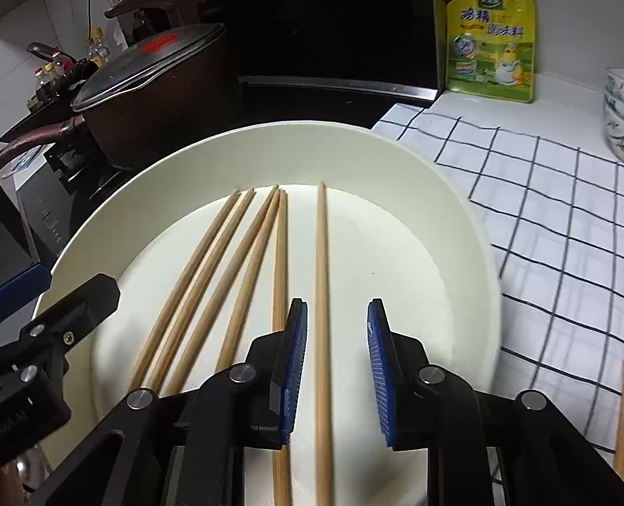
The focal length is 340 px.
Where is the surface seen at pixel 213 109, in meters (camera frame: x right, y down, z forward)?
(-0.102, -0.143, 0.306)

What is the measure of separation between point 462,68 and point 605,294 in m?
0.352

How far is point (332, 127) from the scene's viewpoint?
230 mm

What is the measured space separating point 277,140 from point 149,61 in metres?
0.146

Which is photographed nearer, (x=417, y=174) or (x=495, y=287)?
(x=495, y=287)

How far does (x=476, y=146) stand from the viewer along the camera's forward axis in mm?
299

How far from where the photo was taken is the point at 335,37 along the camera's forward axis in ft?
1.379

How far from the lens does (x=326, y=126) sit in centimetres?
23.2

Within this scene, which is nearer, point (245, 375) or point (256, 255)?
point (245, 375)

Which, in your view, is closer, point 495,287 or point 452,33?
point 495,287

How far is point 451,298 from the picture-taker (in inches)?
7.13

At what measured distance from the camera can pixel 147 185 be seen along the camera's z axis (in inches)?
10.23

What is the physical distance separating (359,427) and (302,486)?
0.143 feet

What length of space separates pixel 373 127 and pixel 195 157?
196 millimetres

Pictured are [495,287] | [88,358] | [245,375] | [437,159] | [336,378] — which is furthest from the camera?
[437,159]

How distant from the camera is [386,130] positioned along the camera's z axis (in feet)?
1.114

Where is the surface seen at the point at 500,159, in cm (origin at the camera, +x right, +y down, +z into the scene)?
(18.4, -9.1, 28.0)

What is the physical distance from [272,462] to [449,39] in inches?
19.78

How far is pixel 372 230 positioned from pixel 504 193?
13.3cm

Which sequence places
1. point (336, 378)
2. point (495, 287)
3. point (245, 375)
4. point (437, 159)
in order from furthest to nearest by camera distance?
point (437, 159), point (336, 378), point (495, 287), point (245, 375)

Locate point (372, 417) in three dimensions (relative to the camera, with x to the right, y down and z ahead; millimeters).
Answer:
(30, 85, 155)

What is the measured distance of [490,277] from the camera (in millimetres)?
126

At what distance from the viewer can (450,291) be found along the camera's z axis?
0.599 feet
